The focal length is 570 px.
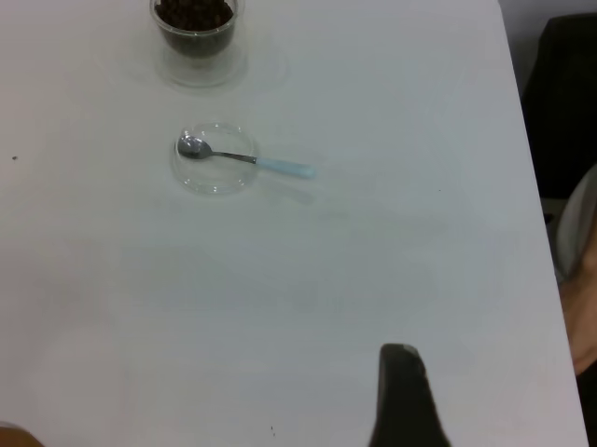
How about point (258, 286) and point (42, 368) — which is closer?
point (42, 368)

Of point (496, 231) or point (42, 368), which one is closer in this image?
point (42, 368)

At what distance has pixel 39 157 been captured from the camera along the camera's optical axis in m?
0.54

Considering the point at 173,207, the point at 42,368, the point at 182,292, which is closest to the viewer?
the point at 42,368

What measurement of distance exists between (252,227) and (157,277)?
0.318 feet

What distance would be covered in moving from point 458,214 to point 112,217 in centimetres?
32.7

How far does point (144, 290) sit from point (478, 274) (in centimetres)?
29.9

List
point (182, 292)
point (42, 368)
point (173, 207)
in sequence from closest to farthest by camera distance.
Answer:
point (42, 368)
point (182, 292)
point (173, 207)

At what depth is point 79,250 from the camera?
0.50 metres

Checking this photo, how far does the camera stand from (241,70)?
62.5 cm

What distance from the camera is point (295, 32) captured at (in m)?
0.66

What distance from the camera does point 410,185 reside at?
0.57 meters

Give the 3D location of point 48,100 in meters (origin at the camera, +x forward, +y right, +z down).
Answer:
(0.580, -0.247, -0.131)

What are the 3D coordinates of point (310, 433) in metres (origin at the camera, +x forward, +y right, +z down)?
(0.440, 0.013, 0.158)

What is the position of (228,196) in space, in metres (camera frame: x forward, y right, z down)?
(0.542, -0.062, -0.031)

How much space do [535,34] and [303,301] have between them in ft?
2.10

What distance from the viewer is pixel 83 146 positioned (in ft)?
1.82

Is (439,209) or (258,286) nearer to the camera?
(258,286)

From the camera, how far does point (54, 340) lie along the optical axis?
1.506 feet

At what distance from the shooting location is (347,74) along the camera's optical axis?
24.99 inches

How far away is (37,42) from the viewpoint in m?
0.62

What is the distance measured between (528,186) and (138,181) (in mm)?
386

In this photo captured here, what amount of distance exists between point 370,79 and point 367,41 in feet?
0.20
